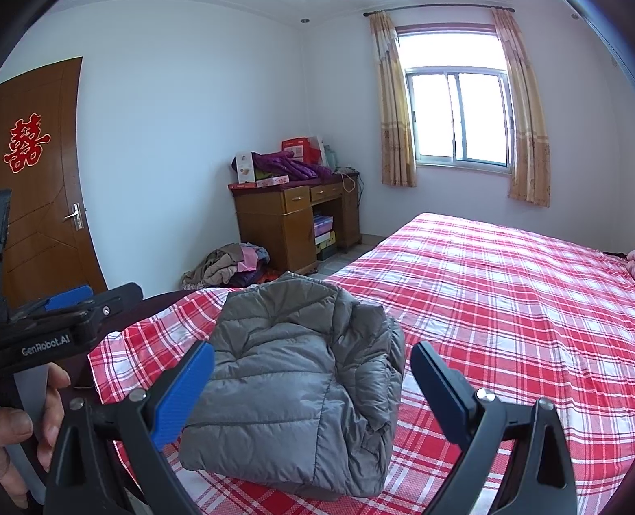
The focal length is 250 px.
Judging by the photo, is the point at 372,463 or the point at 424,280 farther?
the point at 424,280

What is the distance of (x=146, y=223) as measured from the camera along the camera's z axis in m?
1.418

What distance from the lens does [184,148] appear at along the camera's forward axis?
1.540m

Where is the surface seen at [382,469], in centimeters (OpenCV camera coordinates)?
(5.9, 18.1, 15.4)

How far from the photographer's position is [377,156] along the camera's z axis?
7.336ft

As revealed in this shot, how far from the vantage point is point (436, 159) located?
77.73 inches

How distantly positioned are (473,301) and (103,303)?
0.632 m

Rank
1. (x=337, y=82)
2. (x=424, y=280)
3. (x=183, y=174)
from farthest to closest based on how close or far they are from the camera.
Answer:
(x=337, y=82) > (x=183, y=174) > (x=424, y=280)

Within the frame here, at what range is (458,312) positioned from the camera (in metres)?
0.472

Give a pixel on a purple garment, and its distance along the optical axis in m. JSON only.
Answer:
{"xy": [288, 165], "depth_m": 1.781}

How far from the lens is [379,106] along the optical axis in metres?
2.032

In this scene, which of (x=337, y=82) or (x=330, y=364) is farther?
(x=337, y=82)

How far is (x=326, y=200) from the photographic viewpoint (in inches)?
80.21

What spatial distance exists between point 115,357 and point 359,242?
242.1 centimetres

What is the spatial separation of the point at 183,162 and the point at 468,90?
2.410 metres

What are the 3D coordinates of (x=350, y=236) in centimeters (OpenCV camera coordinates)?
(31.8, -20.4, 243.1)

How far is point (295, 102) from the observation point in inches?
90.23

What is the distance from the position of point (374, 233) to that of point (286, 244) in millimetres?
1130
